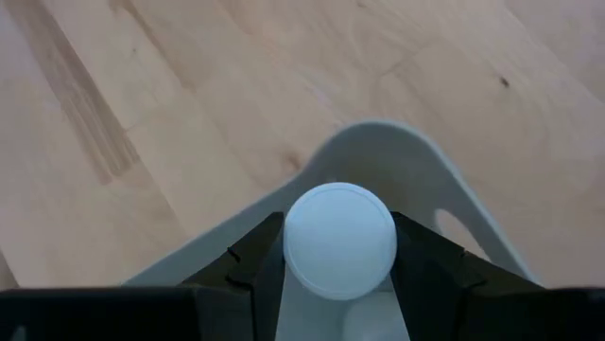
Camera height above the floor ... 16.6 cm
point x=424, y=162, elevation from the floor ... 0.0 cm
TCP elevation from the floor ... 5.5 cm
